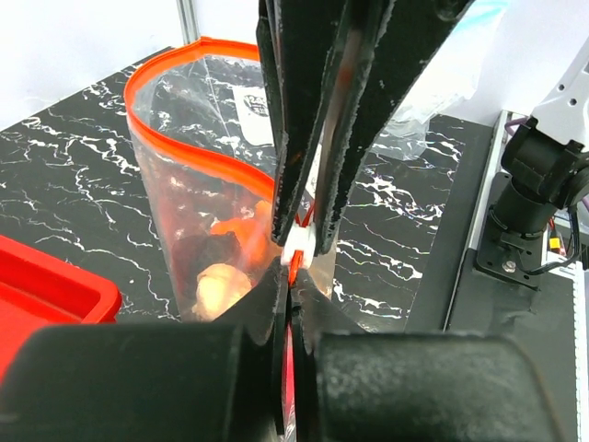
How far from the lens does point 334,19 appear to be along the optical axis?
0.241 ft

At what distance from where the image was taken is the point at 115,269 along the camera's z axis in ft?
1.351

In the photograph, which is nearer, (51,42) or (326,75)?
(326,75)

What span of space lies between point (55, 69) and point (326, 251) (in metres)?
0.748

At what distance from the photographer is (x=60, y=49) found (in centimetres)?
63.7

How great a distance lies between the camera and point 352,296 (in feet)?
1.296

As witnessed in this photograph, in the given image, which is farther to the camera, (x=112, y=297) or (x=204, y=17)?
(x=204, y=17)

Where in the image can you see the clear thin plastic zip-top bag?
(184, 157)

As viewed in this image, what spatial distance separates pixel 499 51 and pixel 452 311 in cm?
49.3

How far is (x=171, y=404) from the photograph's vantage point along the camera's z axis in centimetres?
3.0

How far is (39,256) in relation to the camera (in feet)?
1.067

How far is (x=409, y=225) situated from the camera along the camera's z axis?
1.542 ft

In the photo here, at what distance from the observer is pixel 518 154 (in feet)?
1.255

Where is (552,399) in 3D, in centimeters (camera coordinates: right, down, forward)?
(23.2, 15.8, 32.1)

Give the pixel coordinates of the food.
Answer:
(219, 287)

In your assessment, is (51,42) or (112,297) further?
(51,42)

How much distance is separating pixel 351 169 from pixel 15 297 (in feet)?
1.419

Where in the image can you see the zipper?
(210, 43)

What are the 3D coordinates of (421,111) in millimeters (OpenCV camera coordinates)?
(195, -176, 558)
